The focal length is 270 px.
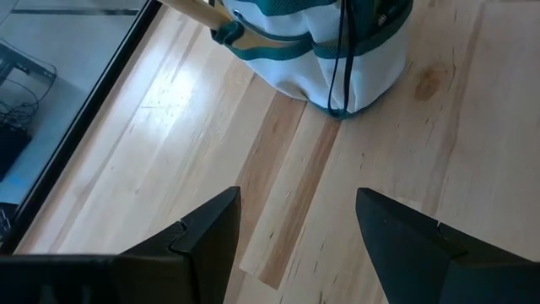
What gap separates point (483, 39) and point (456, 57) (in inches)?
1.14

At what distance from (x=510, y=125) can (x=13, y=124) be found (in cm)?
323.3

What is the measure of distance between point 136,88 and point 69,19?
351.5 cm

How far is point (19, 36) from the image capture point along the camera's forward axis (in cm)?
323.7

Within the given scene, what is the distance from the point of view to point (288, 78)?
0.229 meters

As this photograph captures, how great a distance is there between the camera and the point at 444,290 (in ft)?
0.193

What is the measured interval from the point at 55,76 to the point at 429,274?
3.402m

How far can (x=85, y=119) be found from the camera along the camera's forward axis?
45.3 centimetres

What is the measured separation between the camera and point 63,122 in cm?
223.4

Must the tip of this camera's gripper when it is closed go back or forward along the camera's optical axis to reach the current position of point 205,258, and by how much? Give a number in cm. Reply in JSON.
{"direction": "back", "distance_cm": 4.2}

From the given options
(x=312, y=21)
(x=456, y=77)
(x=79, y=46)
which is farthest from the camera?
(x=79, y=46)

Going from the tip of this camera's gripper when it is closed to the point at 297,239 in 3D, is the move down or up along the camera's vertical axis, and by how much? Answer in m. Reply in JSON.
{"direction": "down", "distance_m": 0.060}

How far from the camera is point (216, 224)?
0.075 metres

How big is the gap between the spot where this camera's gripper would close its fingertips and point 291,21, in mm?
129

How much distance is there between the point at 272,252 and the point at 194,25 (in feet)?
1.246

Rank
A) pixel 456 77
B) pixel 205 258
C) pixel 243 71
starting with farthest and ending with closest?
1. pixel 243 71
2. pixel 456 77
3. pixel 205 258

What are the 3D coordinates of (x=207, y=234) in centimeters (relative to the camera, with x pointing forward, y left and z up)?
(6.8, 1.6, -2.0)

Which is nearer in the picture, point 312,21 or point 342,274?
point 312,21

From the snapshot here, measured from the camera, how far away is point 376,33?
18.0 centimetres

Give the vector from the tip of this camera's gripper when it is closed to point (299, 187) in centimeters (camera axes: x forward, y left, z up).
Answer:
(16.3, -1.7, -1.3)

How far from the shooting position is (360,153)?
0.261m

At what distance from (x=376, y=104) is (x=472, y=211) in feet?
0.409

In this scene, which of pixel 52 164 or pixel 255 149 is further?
pixel 52 164

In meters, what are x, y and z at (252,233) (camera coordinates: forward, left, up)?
(0.273, 0.019, -0.079)

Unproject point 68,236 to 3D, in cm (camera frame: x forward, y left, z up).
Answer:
(37.5, 28.2, -11.4)

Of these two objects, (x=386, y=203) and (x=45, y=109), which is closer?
(x=386, y=203)

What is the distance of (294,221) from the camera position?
10.27 inches
